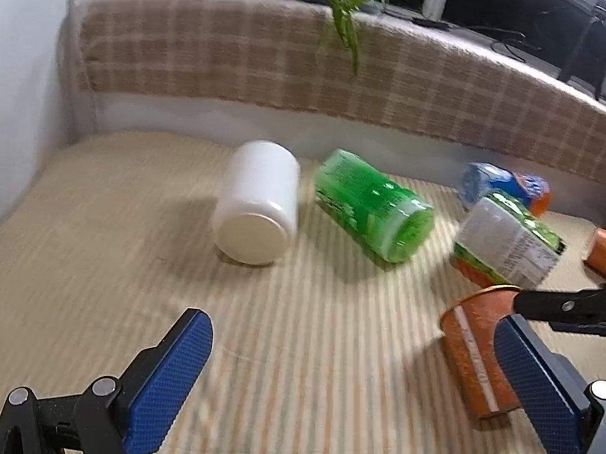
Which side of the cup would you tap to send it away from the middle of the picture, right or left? left
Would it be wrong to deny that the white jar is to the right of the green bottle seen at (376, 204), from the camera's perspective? no
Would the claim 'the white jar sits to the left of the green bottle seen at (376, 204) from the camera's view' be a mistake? no
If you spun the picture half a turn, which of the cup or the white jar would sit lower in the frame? the white jar
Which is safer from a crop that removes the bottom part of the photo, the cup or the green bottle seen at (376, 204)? the green bottle
